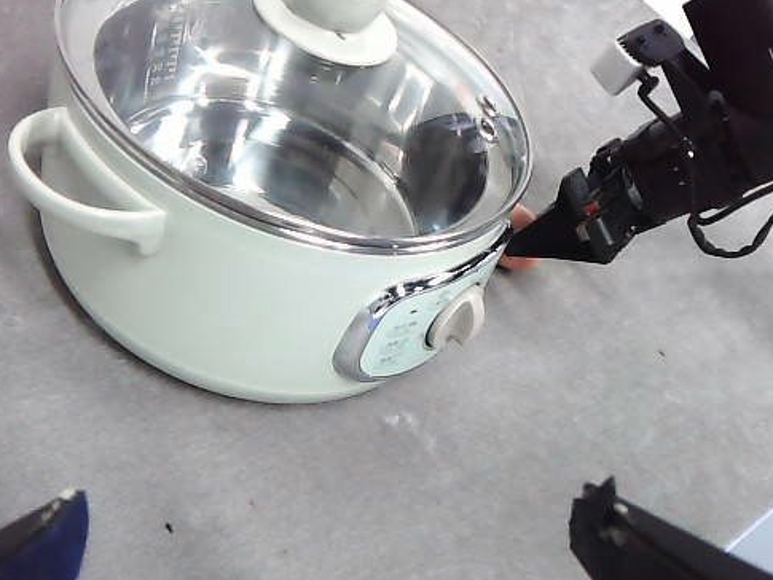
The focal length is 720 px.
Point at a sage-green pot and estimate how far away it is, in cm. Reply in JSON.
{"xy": [212, 301], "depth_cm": 31.6}
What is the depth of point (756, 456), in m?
0.505
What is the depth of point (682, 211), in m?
0.418
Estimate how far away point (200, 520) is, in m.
0.350
